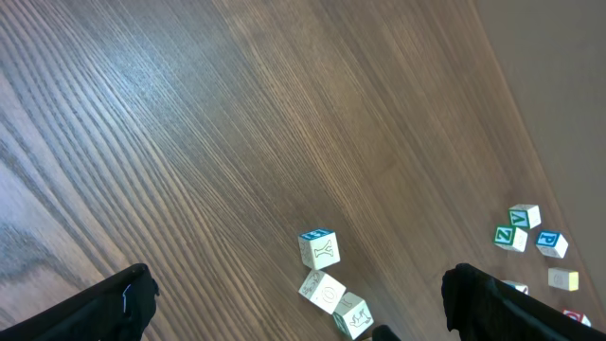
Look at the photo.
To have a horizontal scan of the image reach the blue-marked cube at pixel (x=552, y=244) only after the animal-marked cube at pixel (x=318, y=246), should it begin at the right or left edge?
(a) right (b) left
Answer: (b) left
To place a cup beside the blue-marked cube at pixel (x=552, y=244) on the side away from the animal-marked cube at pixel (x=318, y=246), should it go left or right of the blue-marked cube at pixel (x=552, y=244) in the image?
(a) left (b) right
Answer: (b) right
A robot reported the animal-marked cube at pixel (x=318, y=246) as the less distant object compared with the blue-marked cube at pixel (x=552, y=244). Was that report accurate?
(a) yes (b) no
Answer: (a) yes
